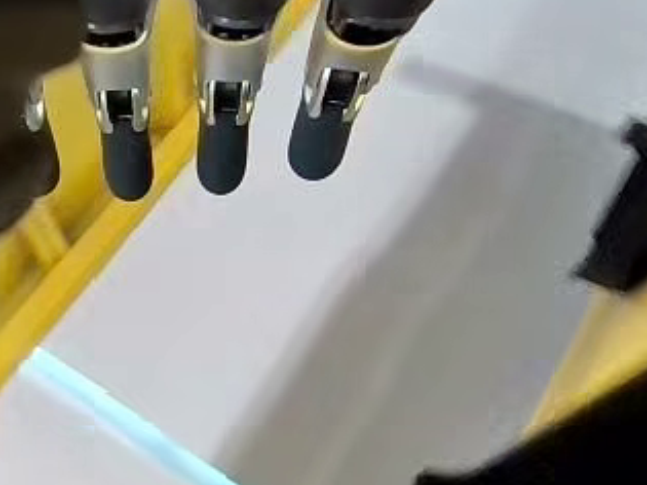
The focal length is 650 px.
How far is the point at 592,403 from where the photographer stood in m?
0.21

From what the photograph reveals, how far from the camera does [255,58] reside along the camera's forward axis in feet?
0.52

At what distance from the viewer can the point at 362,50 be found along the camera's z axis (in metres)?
0.14

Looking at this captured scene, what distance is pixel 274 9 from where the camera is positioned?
0.431 ft

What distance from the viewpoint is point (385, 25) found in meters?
0.12

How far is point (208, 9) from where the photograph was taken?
0.447ft

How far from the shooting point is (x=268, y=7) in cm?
12.9

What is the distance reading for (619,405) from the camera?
200mm

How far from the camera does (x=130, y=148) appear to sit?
0.598ft

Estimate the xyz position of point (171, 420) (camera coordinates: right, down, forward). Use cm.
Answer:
(-17.3, 20.5, 71.8)

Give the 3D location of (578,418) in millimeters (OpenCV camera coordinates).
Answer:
(75, 54, 213)
